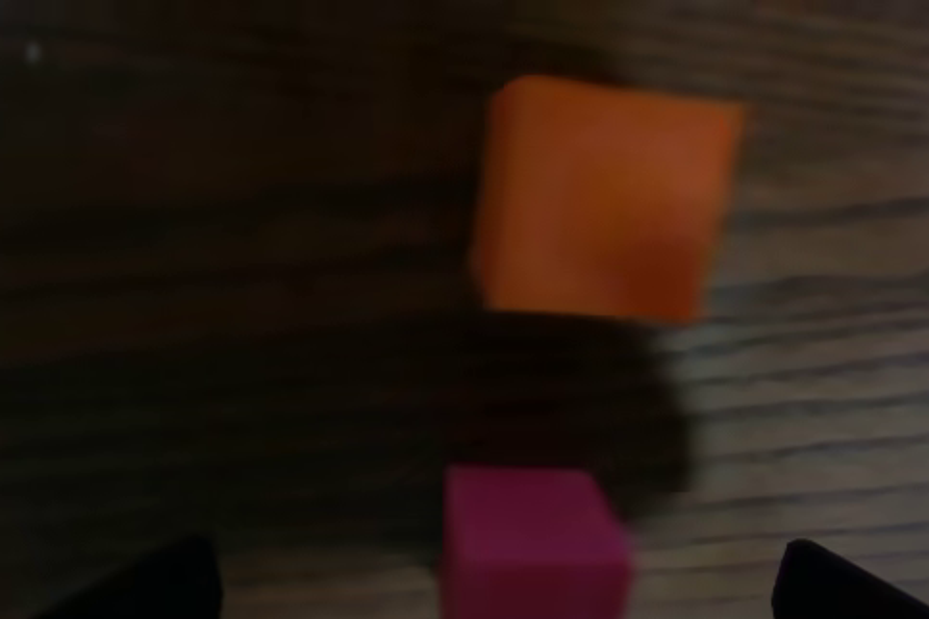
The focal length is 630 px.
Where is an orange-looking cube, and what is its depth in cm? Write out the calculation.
Pixel: (608, 156)
Opposite edges: (588, 314), (620, 90)
Size in the image = sqrt((620 - 588)^2 + (314 - 90)^2) = 226 px
Physical size: about 2.5 cm
Depth = focal length * physical size / size in the image = 630 * 2.5 / 226 = 7.0 cm
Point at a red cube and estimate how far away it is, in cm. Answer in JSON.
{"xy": [535, 541], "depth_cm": 8.8}
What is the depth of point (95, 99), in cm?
8.6
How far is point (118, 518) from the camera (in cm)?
10.6
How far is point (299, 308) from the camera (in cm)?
9.8
